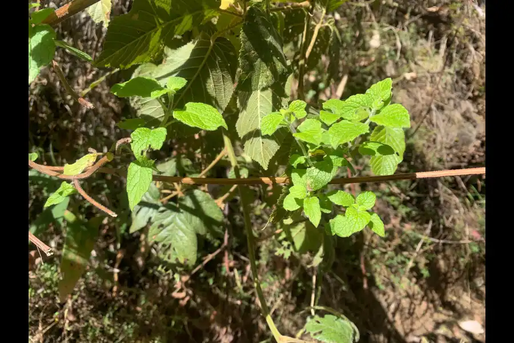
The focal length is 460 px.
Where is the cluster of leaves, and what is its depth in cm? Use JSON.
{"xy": [336, 151], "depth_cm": 35.6}
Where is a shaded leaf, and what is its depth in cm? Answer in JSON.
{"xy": [76, 251], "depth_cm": 56.4}
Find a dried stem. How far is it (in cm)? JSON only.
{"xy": [69, 88], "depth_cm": 37.5}
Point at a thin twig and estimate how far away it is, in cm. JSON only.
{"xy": [315, 34], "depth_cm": 49.7}
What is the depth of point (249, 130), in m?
0.418
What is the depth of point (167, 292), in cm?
75.0
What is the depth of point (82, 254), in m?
0.567
